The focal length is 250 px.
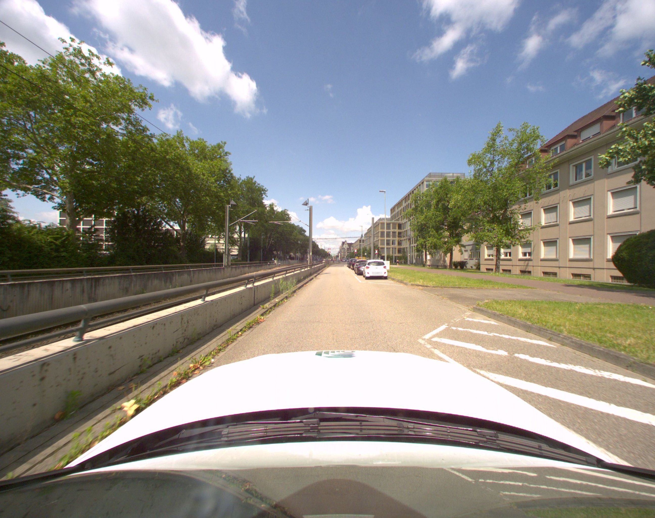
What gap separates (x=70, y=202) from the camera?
65.4ft

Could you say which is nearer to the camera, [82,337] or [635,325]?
[82,337]

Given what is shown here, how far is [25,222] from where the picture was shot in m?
17.1

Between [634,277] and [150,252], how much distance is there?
41640 millimetres

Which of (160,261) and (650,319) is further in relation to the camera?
(160,261)

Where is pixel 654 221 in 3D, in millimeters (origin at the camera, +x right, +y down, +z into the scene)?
(23329, -2553, 17726)

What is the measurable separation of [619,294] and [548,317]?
9015 mm

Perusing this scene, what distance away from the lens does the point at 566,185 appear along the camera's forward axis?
80.3 feet

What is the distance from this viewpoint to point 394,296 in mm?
10148

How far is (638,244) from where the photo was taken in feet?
48.1

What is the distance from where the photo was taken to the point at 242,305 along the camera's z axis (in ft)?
22.0

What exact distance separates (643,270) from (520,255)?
17.0 meters

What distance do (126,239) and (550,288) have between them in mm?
35182

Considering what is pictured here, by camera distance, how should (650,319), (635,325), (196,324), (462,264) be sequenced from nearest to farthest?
(196,324), (635,325), (650,319), (462,264)

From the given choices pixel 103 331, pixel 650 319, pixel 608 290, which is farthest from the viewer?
pixel 608 290

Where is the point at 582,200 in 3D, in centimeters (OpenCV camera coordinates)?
(2364, -528, 2316)

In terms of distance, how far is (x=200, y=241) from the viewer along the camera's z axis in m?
37.5

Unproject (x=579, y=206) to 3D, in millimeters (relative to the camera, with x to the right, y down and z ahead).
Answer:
(23625, -4785, 23413)

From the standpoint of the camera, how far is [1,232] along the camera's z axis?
49.6 ft

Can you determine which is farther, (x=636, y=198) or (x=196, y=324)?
(x=636, y=198)

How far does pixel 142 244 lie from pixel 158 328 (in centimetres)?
2950

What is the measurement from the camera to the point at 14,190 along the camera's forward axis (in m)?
19.6

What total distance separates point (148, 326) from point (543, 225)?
1399 inches
